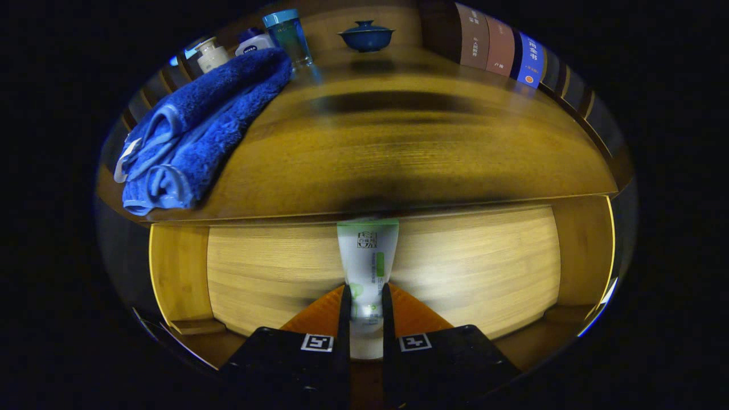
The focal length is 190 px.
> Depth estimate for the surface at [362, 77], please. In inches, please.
Roughly 4.6 in from the viewpoint.
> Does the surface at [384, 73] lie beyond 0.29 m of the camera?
no
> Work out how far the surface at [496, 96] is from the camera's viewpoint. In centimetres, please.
10.0 cm.
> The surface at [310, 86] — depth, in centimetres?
11.9 cm from the camera.
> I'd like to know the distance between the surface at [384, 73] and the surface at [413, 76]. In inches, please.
About 1.0 in, straight-line.
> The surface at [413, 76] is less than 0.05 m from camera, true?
no
